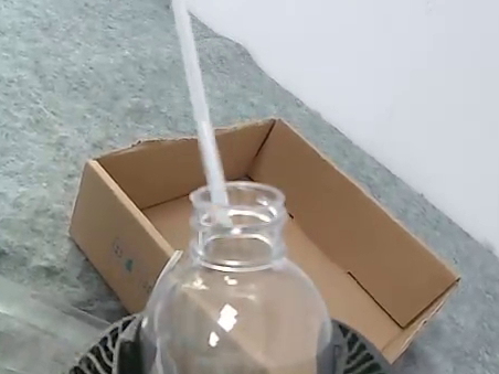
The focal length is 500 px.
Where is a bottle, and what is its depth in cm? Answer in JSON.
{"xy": [235, 334], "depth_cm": 10.9}
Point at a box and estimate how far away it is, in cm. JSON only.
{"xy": [381, 281], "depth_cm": 31.1}
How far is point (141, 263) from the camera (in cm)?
22.2
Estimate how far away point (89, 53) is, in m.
0.393
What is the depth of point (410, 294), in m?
0.300
